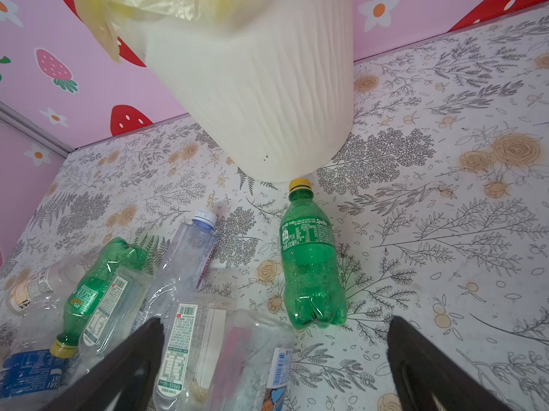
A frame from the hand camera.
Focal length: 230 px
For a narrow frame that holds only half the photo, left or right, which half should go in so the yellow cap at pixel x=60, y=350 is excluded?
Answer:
right
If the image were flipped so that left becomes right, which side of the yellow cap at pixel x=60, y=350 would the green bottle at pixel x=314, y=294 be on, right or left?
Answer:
left
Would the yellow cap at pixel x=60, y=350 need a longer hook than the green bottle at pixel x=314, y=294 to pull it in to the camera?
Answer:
yes
